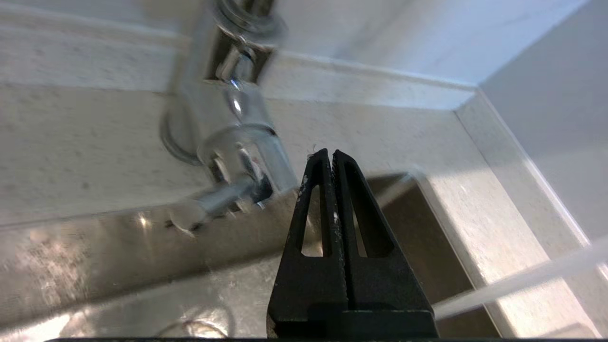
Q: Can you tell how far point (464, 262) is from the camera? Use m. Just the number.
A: 0.322
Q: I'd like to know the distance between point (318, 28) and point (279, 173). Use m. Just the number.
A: 0.148
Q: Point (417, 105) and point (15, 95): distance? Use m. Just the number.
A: 0.401
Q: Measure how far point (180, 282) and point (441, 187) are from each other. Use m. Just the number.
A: 0.331
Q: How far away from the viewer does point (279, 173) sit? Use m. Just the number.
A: 0.152
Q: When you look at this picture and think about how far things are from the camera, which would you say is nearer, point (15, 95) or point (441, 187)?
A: point (15, 95)
